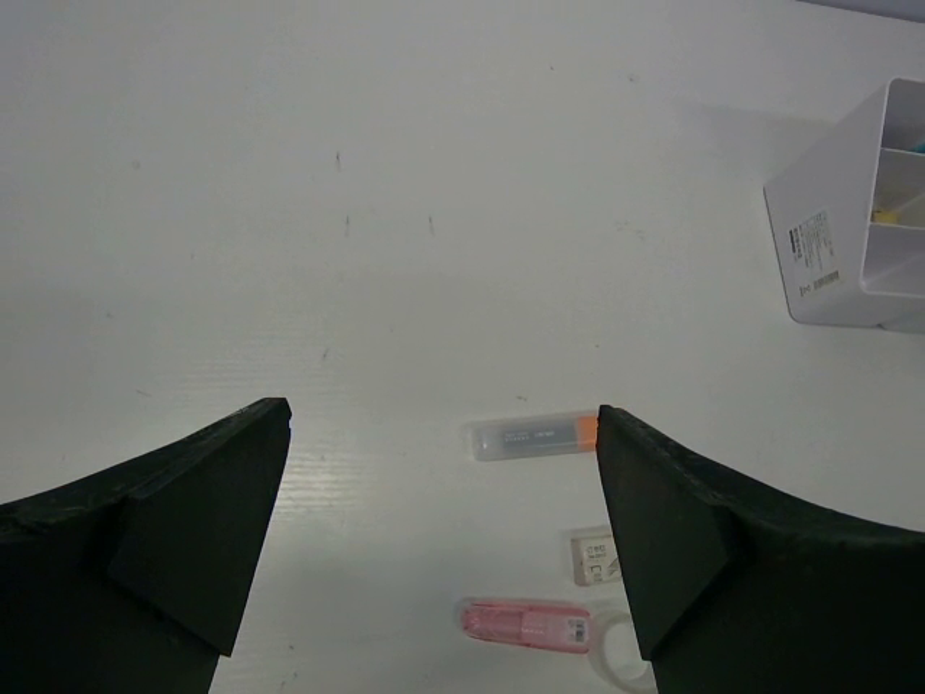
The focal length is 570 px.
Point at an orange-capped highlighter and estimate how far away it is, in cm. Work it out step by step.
Position in the image: (554, 434)
Opposite edges: (533, 418), (536, 455)
Size in the image = sqrt((536 - 533)**2 + (455 - 418)**2) = 37 px
Real size ~ 2.7 cm
Distance from the camera = focal length * real size / size in the image = 570 * 2.7 / 37 = 41.6 cm
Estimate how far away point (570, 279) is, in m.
0.45
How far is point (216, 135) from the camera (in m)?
0.42
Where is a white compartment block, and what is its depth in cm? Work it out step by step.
Position in the image: (853, 271)
Opposite edges: (844, 119), (844, 324)
Size in the image = 324 - 119 = 205 px
Real size ~ 16.8 cm
Distance from the camera = focal length * real size / size in the image = 570 * 16.8 / 205 = 46.7 cm
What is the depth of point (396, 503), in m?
0.37
